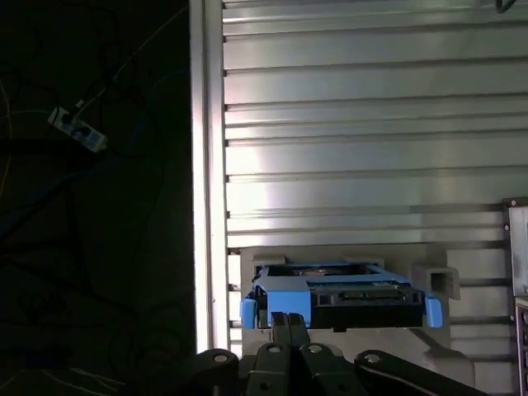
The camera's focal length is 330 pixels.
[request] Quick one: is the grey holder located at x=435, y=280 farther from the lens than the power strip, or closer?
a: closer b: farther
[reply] a
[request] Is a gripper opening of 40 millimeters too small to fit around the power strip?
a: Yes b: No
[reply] a
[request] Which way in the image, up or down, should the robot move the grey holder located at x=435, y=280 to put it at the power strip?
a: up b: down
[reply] a
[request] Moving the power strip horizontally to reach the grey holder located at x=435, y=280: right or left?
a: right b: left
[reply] a
